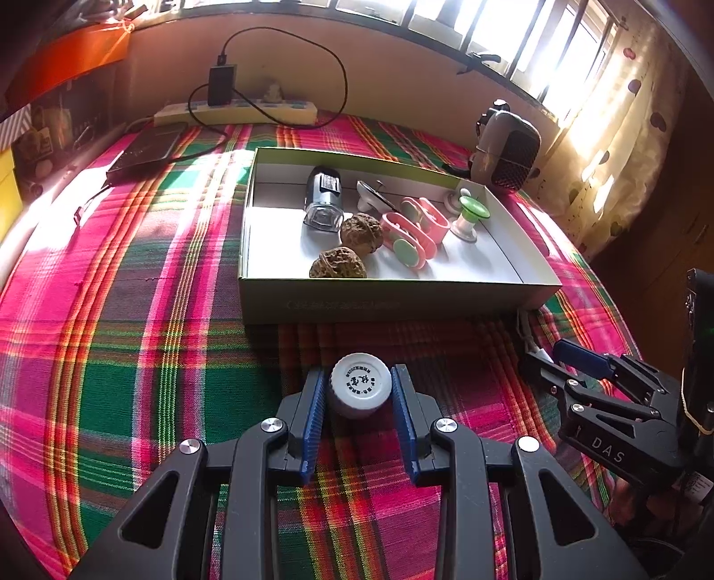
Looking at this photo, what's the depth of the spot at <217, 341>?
Looks like 124 millimeters.

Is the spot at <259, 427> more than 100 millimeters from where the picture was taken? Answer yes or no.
no

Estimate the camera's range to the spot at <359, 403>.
The camera is 108 millimeters from the spot at <359, 403>.

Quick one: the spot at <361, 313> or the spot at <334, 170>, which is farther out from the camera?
The spot at <334, 170> is deeper.

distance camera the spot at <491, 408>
The spot at <491, 408> sits about 141 millimeters away.

